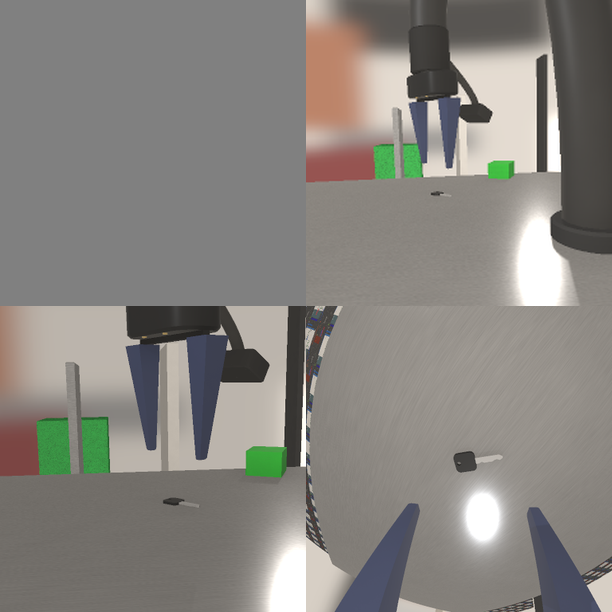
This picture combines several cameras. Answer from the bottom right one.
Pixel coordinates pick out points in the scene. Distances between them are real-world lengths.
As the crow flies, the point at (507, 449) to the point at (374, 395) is 5 inches.
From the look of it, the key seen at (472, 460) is 6 inches from the camera.
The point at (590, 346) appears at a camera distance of 4 inches.
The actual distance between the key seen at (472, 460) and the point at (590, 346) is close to 6 inches.
